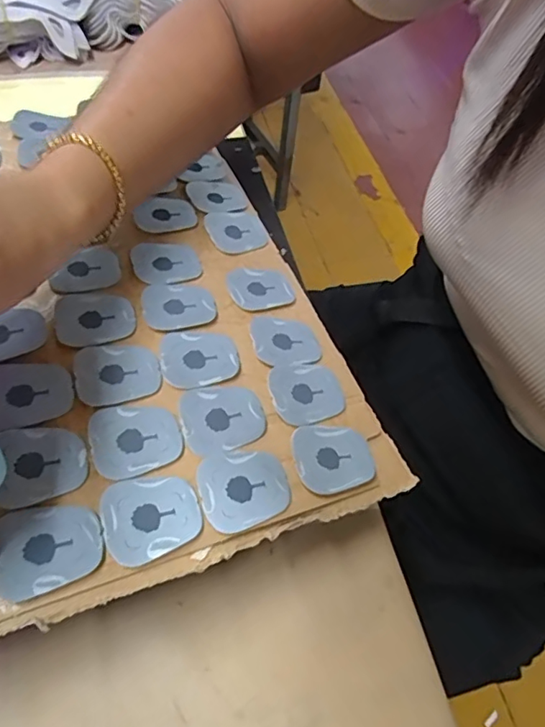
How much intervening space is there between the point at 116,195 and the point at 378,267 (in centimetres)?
136.4

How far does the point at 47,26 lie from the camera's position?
483mm

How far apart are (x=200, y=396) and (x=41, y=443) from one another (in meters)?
0.073

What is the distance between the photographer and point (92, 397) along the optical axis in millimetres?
242

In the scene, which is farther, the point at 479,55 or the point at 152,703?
the point at 479,55

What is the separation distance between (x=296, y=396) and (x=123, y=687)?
0.487ft

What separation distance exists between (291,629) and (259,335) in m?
0.144

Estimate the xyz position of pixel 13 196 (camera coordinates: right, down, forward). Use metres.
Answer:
(-0.098, -0.063, 0.200)

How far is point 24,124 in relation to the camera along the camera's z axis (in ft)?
1.187

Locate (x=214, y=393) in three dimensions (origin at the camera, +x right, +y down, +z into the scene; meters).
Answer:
(-0.028, 0.015, 0.257)

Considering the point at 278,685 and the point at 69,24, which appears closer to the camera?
the point at 278,685

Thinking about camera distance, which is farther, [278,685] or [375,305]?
[375,305]

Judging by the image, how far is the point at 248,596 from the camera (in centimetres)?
24.7

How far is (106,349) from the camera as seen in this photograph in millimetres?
258

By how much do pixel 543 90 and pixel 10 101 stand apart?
1.528 feet

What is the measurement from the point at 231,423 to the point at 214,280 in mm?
98

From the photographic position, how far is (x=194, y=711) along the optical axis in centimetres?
21.8

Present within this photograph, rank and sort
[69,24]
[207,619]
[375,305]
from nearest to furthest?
1. [207,619]
2. [375,305]
3. [69,24]

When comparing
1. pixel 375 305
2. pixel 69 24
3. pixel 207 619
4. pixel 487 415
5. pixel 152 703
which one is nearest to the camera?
pixel 152 703

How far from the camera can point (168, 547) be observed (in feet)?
0.689

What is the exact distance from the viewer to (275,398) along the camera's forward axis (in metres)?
0.266

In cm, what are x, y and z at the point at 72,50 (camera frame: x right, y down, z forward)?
(-18.9, -29.5, 50.3)

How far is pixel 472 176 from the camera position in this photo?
0.242 m
